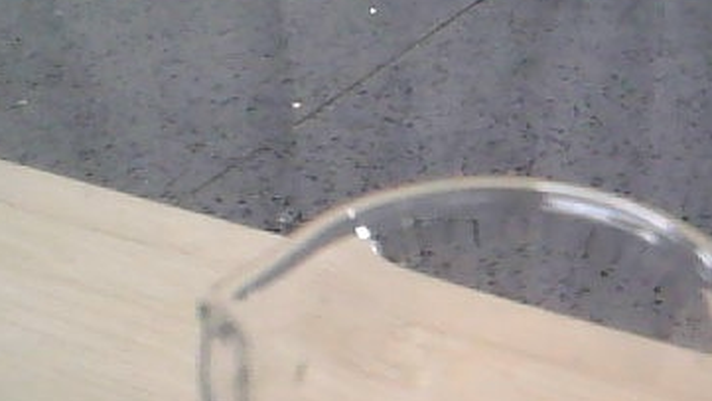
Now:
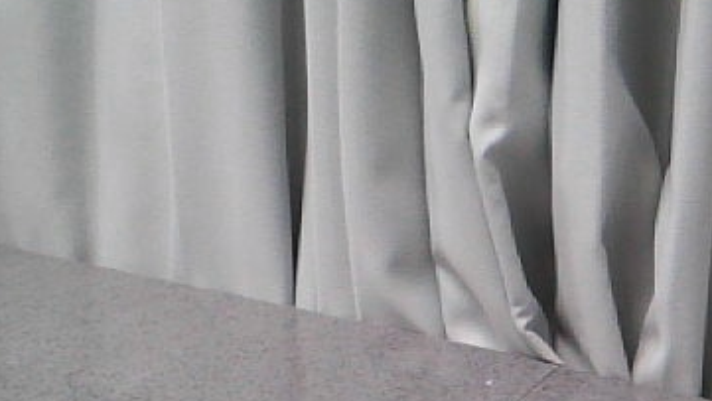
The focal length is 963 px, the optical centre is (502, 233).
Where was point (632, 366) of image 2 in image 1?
out of view
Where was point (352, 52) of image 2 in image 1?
out of view
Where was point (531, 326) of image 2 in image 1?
out of view
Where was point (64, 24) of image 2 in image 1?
out of view
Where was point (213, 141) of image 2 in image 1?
out of view
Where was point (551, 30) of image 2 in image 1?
out of view
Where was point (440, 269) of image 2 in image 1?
out of view
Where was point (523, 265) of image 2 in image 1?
out of view
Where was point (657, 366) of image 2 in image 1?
out of view
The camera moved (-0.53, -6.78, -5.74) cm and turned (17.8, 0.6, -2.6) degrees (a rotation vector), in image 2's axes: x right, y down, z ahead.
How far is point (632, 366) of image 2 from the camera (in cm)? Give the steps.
Match in image 1: out of view, so can't triangulate
Depth by eye ≈ 57.2 cm
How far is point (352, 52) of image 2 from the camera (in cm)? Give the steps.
Match in image 1: out of view, so can't triangulate
Depth by eye ≈ 58.3 cm
